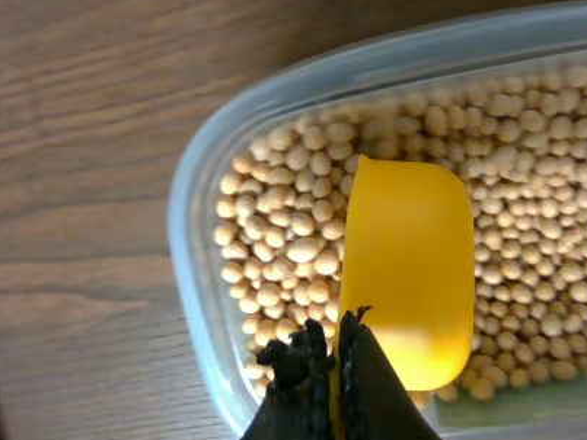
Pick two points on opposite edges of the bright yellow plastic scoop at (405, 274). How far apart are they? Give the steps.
Actual size: about 3.4 cm
Endpoints: (342, 269), (473, 280)
Apparent size = sqrt((473 - 342)^2 + (280 - 269)^2) = 131 px
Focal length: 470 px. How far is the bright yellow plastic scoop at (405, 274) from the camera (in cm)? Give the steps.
Distance = focal length * actual size / apparent size = 470 * 3.4 / 131 = 12.2 cm
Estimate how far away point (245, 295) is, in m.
0.14
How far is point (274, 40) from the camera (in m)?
0.19
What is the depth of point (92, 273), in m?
0.21
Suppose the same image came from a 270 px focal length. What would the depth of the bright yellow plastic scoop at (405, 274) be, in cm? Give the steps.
Distance = focal length * actual size / apparent size = 270 * 3.4 / 131 = 7.0 cm
